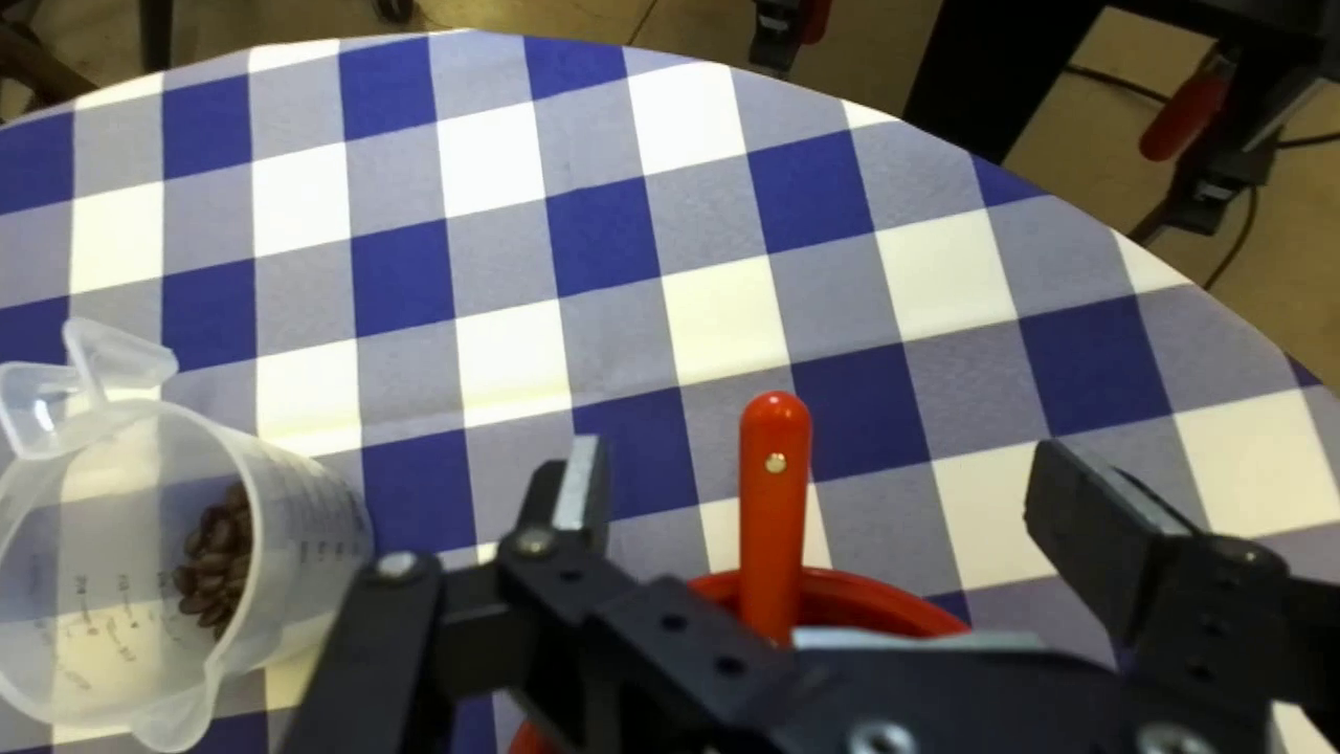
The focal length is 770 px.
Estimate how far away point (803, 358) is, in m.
0.281
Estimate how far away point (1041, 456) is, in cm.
15.4
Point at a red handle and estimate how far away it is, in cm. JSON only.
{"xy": [775, 420], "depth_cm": 18.3}
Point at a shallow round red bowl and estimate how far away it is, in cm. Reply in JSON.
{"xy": [853, 600], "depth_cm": 20.3}
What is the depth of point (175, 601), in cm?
26.9
